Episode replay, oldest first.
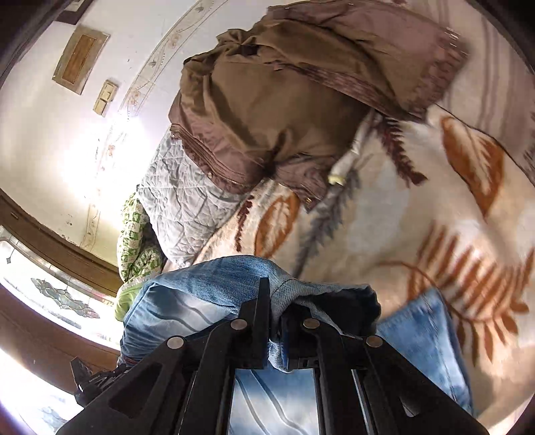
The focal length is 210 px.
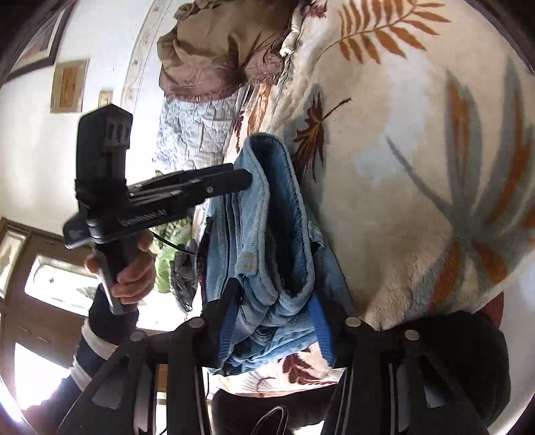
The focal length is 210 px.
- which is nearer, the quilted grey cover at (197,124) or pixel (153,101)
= quilted grey cover at (197,124)
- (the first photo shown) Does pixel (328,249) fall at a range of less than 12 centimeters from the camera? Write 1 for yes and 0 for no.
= 0
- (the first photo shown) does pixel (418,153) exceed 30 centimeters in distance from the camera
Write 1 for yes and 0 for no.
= 0
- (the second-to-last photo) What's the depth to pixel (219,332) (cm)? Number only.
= 7.1
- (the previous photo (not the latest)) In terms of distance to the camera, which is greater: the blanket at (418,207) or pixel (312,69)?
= pixel (312,69)
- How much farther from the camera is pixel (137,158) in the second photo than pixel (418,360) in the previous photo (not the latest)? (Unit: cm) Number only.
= 81.7
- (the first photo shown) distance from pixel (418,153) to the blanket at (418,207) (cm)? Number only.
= 7.6
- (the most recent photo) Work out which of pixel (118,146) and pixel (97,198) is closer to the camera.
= pixel (97,198)
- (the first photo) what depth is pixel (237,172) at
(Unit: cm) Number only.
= 33.9
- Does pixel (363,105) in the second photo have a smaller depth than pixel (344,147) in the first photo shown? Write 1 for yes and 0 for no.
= 1
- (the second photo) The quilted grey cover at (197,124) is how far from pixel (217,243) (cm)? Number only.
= 45.1
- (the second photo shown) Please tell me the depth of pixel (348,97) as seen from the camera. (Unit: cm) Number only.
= 13.5
